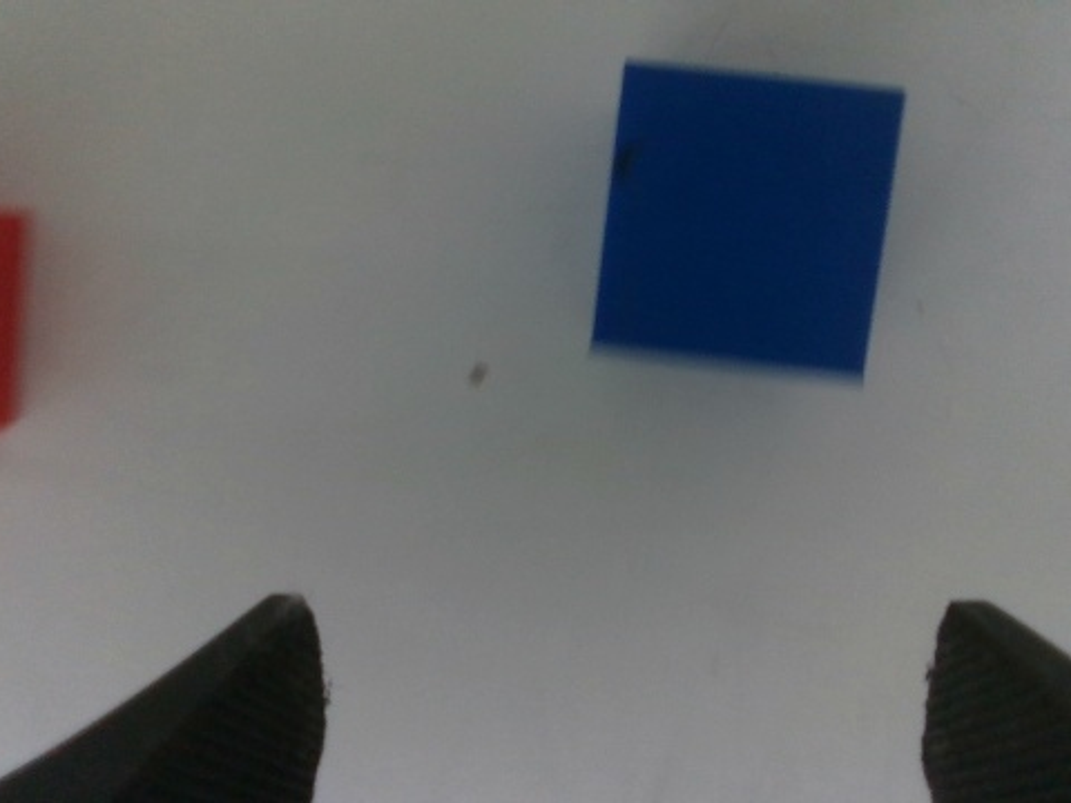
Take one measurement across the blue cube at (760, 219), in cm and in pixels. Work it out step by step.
Actual size ≈ 4.7 cm
Edge pixels: (610, 203), (885, 234)
Size in the image = sqrt((885 - 610)^2 + (234 - 203)^2) = 277 px
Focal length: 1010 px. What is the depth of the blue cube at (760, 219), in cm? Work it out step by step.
Depth = focal length * actual size / size in the image = 1010 * 4.7 / 277 = 17.1 cm
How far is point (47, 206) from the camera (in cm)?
23.5
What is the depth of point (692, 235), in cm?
17.2
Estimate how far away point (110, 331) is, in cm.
23.9
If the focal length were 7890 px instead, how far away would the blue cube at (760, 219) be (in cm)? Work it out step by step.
Depth = focal length * actual size / size in the image = 7890 * 4.7 / 277 = 133.9 cm
